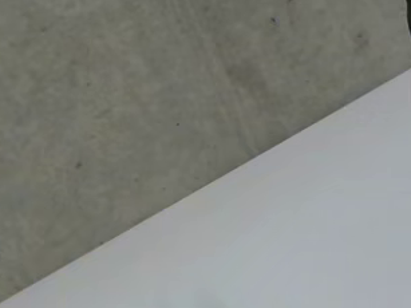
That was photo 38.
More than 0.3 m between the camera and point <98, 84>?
yes
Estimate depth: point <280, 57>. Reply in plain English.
The depth is 0.697 m.
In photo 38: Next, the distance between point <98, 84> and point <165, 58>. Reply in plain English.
0.089 m
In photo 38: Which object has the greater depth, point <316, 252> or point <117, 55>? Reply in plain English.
point <117, 55>
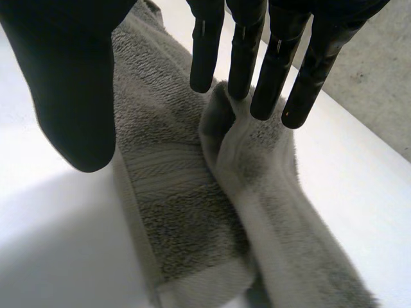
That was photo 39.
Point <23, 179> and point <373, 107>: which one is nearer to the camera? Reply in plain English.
Point <23, 179>, it seems.
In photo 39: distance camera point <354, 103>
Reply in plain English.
Maybe 0.608 m.
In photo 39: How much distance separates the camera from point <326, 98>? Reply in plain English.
Close to 0.604 m.
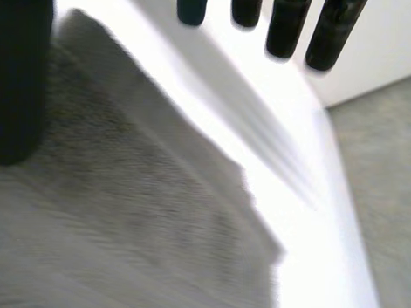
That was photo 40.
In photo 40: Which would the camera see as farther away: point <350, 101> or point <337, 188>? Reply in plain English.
Point <350, 101>, I'd say.
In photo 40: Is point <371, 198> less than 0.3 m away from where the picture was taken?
no
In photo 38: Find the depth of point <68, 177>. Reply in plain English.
Looks like 0.635 m.
